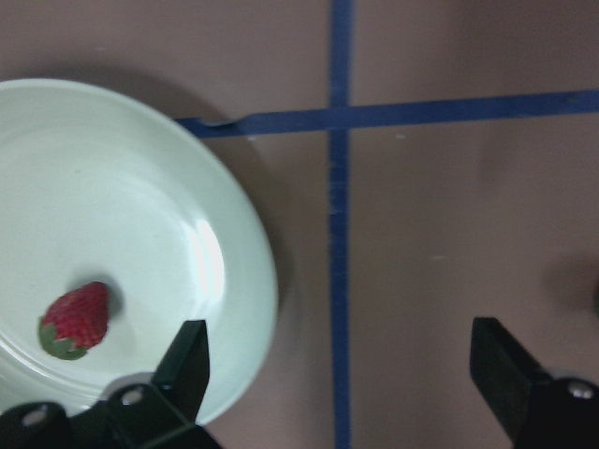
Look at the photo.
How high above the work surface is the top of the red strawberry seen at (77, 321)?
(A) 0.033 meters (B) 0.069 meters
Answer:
A
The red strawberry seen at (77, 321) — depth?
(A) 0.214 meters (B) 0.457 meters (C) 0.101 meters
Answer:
A
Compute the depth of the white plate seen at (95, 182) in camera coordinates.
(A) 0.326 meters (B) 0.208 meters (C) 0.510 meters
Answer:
B
